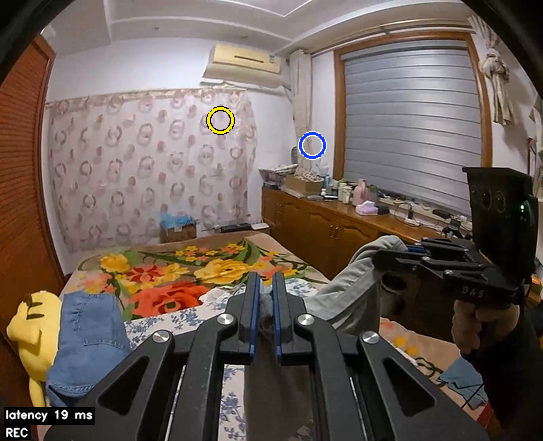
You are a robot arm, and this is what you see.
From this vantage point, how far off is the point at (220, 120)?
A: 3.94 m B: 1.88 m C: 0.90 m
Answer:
B: 1.88 m
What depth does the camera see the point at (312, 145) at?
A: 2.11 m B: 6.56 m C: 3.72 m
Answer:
A: 2.11 m
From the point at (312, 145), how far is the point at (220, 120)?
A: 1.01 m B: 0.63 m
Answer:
A: 1.01 m
